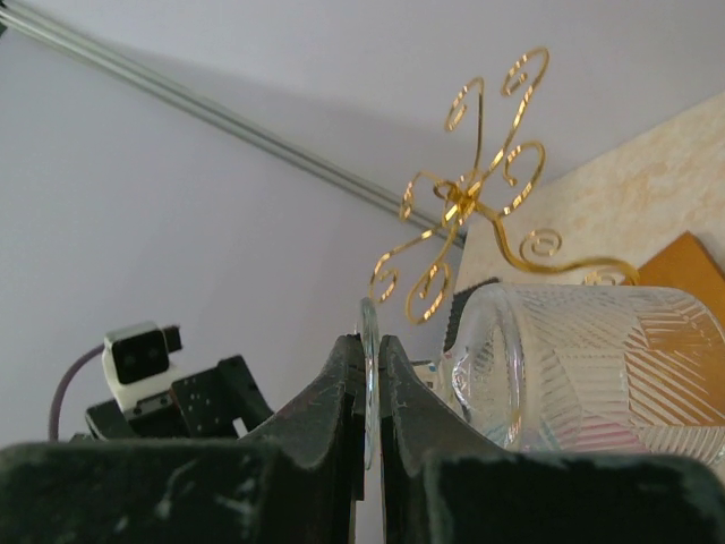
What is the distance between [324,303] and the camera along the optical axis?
0.966 m

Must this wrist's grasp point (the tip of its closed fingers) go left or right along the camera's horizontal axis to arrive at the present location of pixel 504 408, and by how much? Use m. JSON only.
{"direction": "right", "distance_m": 0.038}

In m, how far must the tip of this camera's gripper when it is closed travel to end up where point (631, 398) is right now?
0.076

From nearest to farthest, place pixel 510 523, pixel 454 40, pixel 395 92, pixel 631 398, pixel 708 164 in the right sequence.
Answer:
pixel 510 523, pixel 631 398, pixel 708 164, pixel 454 40, pixel 395 92

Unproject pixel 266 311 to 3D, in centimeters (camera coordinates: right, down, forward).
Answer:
(-17.6, 7.3, 91.7)

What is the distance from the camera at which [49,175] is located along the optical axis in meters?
0.826

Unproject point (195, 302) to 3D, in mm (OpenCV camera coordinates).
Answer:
(-291, 53, 871)

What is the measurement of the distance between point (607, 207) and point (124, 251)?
0.781m

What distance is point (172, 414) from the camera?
397mm

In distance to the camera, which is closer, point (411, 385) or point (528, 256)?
point (411, 385)

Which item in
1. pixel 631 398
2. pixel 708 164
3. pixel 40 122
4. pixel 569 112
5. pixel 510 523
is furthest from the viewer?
pixel 40 122

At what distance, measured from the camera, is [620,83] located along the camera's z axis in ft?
2.123

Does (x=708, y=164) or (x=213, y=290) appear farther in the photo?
(x=213, y=290)

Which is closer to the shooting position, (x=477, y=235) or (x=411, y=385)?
(x=411, y=385)

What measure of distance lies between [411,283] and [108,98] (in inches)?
26.54

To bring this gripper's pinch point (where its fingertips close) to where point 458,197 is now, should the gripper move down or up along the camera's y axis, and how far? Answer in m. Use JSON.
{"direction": "up", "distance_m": 0.086}

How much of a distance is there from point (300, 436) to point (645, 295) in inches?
5.25

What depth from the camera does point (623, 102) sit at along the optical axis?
0.672 m

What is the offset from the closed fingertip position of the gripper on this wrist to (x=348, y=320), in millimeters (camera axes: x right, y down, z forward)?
(-30, 74, 830)

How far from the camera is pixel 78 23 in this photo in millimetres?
849

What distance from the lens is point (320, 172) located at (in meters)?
1.012

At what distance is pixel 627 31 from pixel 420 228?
23.13 inches

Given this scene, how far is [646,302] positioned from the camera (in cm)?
15.3

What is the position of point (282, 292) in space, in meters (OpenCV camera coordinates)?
(-0.150, 0.040, 0.937)

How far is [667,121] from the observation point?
668mm

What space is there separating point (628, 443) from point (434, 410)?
87 mm

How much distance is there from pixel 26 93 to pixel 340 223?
0.583m
